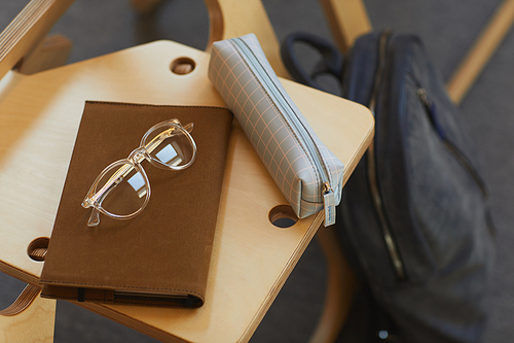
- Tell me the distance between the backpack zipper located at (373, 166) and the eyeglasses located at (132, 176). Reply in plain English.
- Best guess: 307 mm.
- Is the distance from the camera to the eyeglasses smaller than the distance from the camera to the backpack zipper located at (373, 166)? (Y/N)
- Y.
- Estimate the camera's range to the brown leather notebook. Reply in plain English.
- 487 mm, roughly.
